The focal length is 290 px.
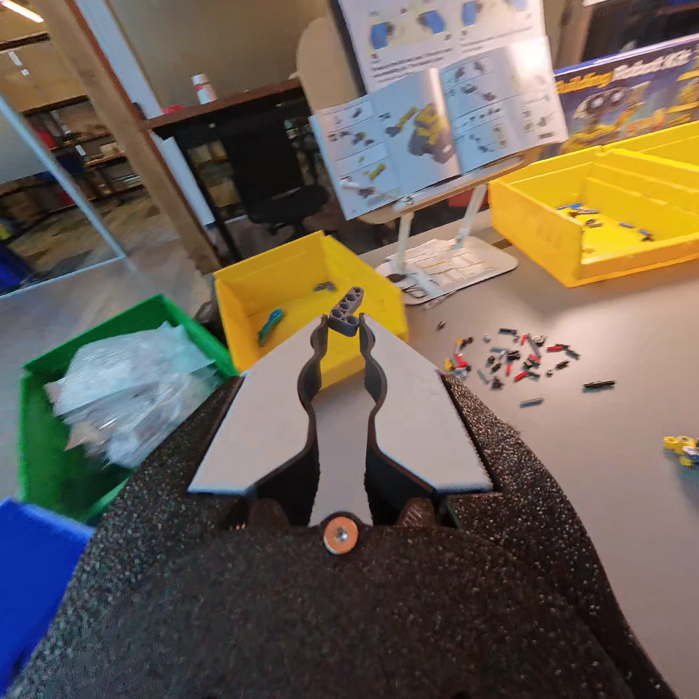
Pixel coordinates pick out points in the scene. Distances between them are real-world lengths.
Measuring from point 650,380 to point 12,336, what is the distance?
3813 millimetres

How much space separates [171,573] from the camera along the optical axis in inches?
1.86

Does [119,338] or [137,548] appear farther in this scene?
[119,338]

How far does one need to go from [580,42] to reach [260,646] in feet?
3.192

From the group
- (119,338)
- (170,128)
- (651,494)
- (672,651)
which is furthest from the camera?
(170,128)

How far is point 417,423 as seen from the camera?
79 mm

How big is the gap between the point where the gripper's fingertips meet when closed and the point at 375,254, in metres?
0.555

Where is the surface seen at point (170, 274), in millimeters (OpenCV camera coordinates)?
(-1654, -695, 2710)

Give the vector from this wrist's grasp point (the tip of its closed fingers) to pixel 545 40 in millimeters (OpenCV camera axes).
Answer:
(276, -420, 260)

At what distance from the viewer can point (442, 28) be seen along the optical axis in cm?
37.7

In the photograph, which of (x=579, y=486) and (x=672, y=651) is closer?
(x=672, y=651)

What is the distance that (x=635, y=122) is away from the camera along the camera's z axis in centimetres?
56.0

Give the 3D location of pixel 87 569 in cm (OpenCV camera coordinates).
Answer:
(-4.5, 3.8, 5.1)

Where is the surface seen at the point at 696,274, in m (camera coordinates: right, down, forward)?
(0.489, -0.106, 0.412)

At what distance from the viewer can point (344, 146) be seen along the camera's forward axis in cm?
37.6

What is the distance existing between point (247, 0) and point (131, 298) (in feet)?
9.153

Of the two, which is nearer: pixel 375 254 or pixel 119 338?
pixel 119 338

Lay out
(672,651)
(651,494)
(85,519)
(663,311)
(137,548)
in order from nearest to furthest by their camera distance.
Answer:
(137,548), (672,651), (651,494), (85,519), (663,311)

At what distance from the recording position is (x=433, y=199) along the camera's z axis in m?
0.421

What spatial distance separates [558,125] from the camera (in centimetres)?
42.1

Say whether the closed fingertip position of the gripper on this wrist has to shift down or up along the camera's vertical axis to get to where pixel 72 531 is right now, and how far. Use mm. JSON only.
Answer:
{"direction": "down", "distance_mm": 154}

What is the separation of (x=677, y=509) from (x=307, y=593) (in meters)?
0.344

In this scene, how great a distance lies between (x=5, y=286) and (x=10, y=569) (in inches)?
196.85

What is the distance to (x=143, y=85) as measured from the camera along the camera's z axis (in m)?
2.640

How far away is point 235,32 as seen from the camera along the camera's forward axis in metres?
2.652

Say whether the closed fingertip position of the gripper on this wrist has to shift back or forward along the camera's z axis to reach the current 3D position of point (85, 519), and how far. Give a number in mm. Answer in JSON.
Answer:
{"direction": "forward", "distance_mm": 130}

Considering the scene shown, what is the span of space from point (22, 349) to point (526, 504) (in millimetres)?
3363
